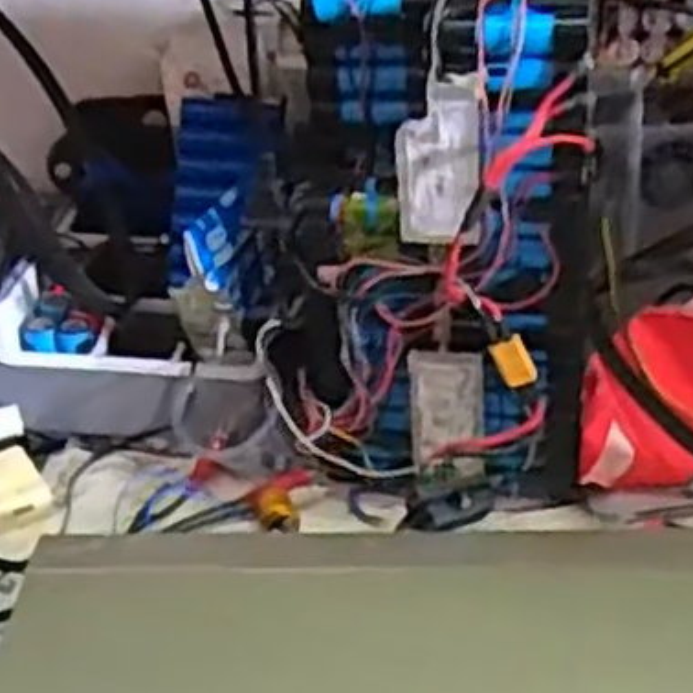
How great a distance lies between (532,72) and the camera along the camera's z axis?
0.577m

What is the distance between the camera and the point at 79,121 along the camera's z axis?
84.0 cm

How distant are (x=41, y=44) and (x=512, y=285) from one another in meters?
0.377

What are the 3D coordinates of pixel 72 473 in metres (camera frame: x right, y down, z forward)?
(-0.169, 0.079, 0.779)

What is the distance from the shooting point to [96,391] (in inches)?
30.73

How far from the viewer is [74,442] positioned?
79.0cm

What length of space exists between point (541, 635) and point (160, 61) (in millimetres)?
451

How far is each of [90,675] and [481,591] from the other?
18.9 centimetres

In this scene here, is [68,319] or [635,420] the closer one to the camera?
[635,420]

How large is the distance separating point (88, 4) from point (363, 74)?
0.271 m

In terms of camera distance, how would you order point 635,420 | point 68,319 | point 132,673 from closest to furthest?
point 132,673, point 635,420, point 68,319

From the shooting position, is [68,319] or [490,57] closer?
[490,57]

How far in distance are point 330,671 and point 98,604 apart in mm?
116

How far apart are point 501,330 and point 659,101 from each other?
0.225 metres

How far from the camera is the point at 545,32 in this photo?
1.879 ft

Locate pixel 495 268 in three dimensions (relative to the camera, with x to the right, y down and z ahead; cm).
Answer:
(7.5, -3.9, 64.6)

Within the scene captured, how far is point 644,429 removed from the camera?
27.78 inches

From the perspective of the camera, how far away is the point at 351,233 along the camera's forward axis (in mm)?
650

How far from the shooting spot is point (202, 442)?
0.748 m

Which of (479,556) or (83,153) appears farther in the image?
(83,153)

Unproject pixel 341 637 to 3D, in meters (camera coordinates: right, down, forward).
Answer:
(-0.002, 0.134, 0.591)

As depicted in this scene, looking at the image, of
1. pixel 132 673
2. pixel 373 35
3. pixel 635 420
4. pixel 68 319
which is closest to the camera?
pixel 132 673

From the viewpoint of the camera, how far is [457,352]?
680 millimetres
